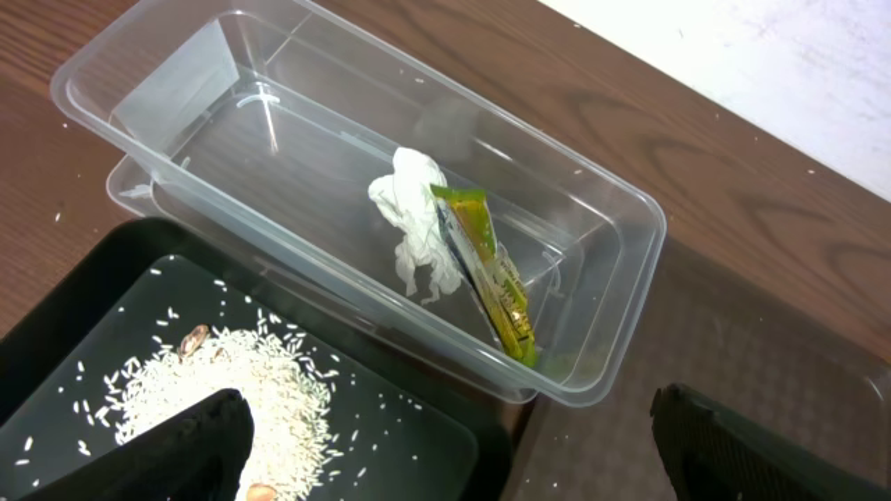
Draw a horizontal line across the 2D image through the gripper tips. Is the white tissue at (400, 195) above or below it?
above
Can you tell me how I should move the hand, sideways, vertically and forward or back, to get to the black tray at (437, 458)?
7 mm to the left / 176 mm down / 132 mm forward
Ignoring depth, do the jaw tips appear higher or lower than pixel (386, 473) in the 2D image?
higher
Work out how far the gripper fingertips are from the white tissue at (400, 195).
230 mm
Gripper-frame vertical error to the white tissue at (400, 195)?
30 mm down
